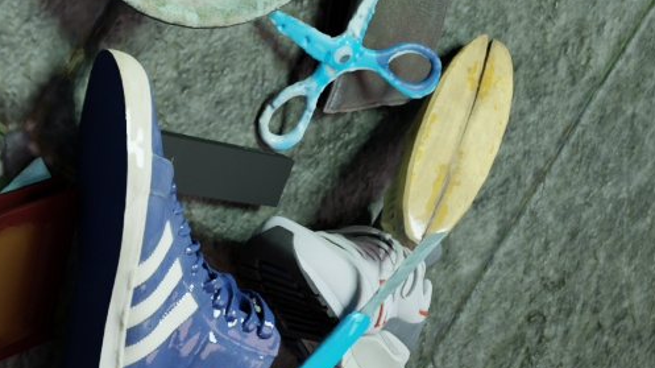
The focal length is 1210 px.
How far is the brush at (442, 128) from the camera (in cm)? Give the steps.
Edge pixels: (497, 39), (409, 246)
Physical span parallel to the image plane ≈ 15.5 cm
Span in pixels = √((497 − 409)² + (246 − 39)²) = 225 px
Distance = focal length × physical span ÷ span in pixels = 1210 × 15.5 ÷ 225 = 83.4 cm
